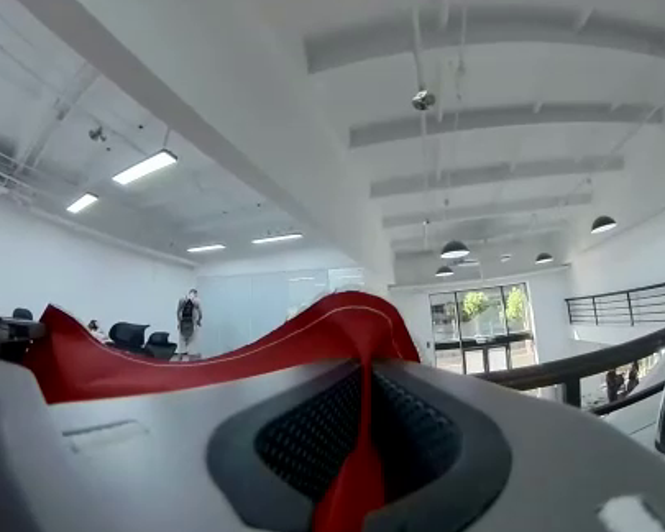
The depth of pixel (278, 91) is 1.7 metres.
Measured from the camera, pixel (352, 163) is 3.9 metres away.
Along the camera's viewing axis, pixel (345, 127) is 3.2 metres out.
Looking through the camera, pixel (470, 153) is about 3.5 metres away.
